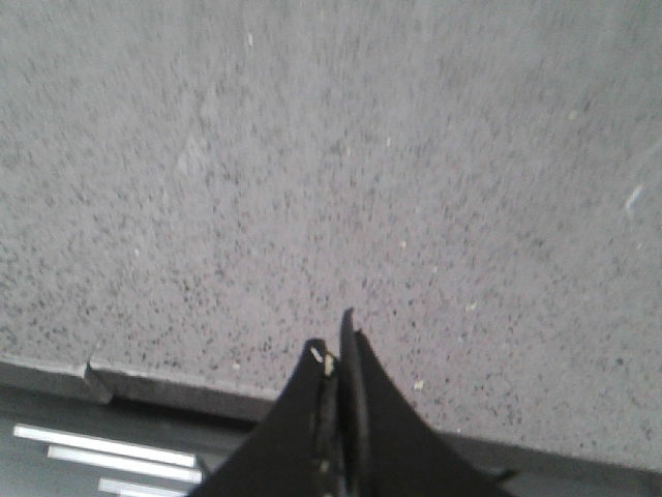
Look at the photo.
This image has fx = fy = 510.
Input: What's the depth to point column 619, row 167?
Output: 30.2 cm
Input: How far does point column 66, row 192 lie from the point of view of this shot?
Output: 26.5 cm
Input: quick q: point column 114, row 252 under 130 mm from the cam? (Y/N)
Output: N
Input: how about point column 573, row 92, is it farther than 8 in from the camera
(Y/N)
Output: Y
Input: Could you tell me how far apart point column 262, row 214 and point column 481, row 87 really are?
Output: 17.4 cm
